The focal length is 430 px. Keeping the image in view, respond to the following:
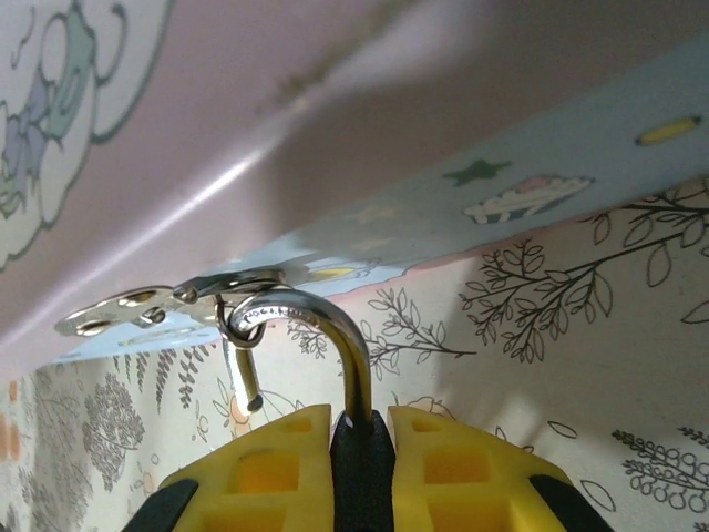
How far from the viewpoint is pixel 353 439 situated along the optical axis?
0.258ft

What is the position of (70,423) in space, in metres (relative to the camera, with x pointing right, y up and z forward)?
(-0.170, -0.093, 0.252)

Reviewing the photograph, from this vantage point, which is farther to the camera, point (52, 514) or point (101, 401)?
point (52, 514)

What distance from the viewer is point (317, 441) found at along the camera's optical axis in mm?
75

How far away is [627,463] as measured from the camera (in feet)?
0.248

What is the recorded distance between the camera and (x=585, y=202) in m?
0.069

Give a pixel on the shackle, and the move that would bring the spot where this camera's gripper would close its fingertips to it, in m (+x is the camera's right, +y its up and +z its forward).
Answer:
(322,321), offset (-0.007, 0.026, -0.023)

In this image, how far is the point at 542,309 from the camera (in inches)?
3.36

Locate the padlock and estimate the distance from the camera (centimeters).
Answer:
(362, 488), 6.8 centimeters

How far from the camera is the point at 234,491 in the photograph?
0.216ft

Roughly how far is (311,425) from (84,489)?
0.228 m

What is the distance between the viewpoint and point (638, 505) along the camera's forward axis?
74 mm

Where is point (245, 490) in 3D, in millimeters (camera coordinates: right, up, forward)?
(-19, -38, 72)

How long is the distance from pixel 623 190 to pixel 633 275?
0.018m

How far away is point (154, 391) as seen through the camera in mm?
187

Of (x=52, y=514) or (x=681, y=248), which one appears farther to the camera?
(x=52, y=514)

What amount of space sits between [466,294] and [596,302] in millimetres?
26

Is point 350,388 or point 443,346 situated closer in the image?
point 350,388
